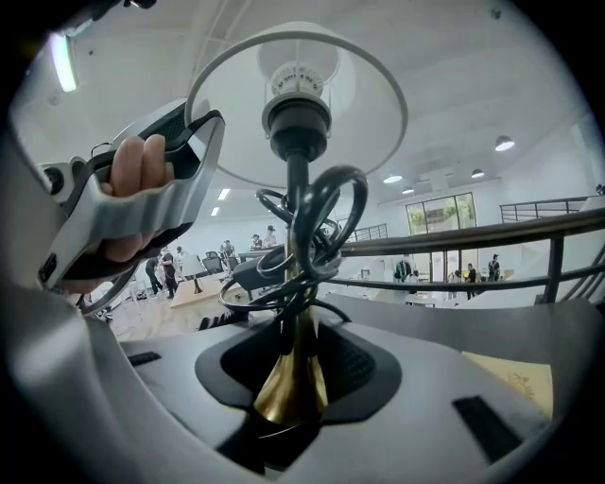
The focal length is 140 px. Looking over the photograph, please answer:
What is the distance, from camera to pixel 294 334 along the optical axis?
95 mm

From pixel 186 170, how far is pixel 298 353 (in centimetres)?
15.1

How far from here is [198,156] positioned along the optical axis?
0.07 metres

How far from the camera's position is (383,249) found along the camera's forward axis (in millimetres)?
629

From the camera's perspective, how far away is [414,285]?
55.8 cm

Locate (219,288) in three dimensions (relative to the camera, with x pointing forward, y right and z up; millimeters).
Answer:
(1275, -825, -470)

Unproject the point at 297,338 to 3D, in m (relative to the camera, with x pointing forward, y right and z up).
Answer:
(0.095, -0.004, -0.073)

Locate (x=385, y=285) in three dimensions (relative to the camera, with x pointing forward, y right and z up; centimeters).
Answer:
(67.7, 44.0, -23.4)

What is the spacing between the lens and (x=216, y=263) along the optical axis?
2981mm

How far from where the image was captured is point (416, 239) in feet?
1.68

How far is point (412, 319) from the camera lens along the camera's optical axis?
406mm

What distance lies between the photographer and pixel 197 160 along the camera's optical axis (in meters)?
0.07

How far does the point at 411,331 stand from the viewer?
13.84 inches
